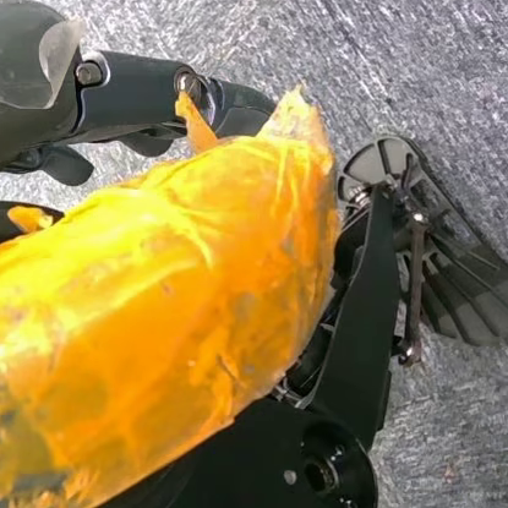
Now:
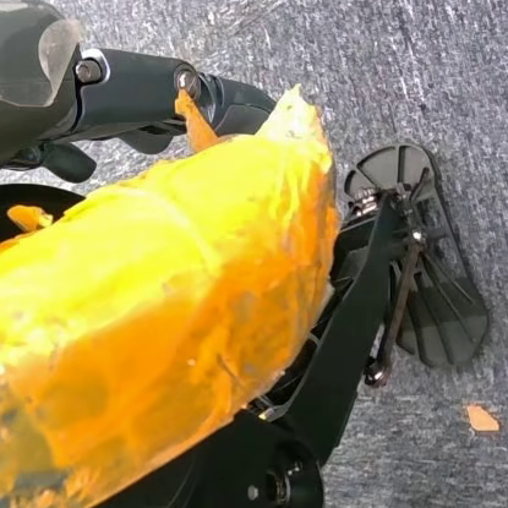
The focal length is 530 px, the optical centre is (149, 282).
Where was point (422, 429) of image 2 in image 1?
[492, 414]
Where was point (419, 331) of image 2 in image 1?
[454, 312]
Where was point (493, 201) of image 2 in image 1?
[484, 166]
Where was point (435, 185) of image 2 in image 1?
[422, 167]
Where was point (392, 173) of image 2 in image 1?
[378, 167]
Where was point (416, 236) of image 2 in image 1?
[418, 218]
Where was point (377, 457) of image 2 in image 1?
[455, 458]
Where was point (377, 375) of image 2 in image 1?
[409, 351]
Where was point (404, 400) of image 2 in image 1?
[463, 390]
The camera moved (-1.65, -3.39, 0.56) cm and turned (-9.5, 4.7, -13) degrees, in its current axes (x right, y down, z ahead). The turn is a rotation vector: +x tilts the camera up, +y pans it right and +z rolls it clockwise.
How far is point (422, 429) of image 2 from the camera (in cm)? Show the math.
Match in image 1: (492, 414)
Lens distortion: small
Without the rotation = (492, 414) rotated by (9.5, -4.7, 13) degrees = (397, 383)
Shift in y = 383 − 429 = -46 px
Pixels from centre = 383 − 282 = 101 px
Depth = (focal length × move down − pixels from centre × move ahead) / shift = (530 × (-3.39) − 101 × 0.56) / (-46) = (-1796.7 − 56.56) / (-46) = -1853.26 / (-46) = 40.3 cm
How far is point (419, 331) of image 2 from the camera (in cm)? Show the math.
Match in image 1: (454, 312)
Lens distortion: small
Without the rotation = (454, 312) rotated by (9.5, -4.7, 13) degrees = (393, 285)
Shift in y = 285 − 331 = -46 px
Pixels from centre = 285 − 282 = 3 px
Depth = (focal length × move down − pixels from centre × move ahead) / shift = (530 × (-3.39) − 3 × 0.56) / (-46) = (-1796.7 − 1.68) / (-46) = -1798.38 / (-46) = 39.1 cm
